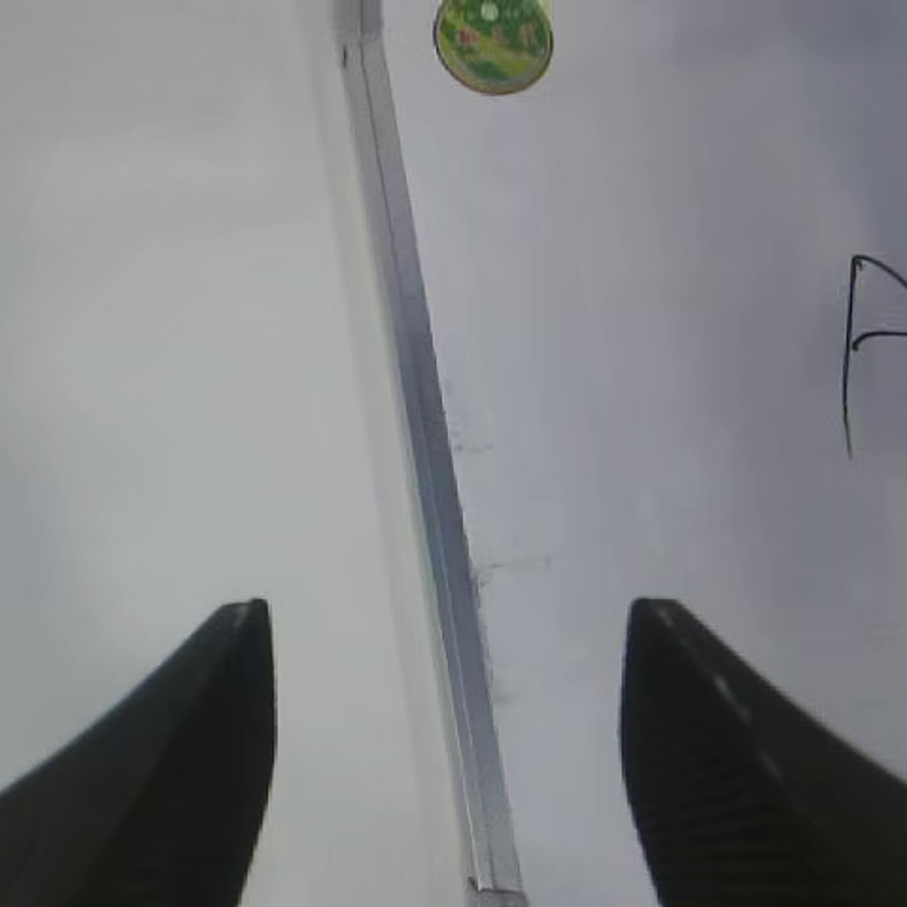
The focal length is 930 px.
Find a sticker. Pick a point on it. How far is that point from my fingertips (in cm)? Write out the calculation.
Where the fingertips would meet: pixel (453, 697), depth ≈ 12.0 cm
Sticker: pixel (494, 42), depth ≈ 44.5 cm
Forward = object depth - fingertip depth = 44.5 - 12.0 = 32.5 cm
Right of the fingertips ≈ 2.7 cm
Down from the fingertips ≈ -21.6 cm
Straight-line distance = √(forward² + right² + down²) = √(32.5² + 2.7² + (-21.6)²) = 39.1 cm
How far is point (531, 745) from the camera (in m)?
0.387
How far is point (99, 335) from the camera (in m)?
0.393
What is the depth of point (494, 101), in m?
0.440
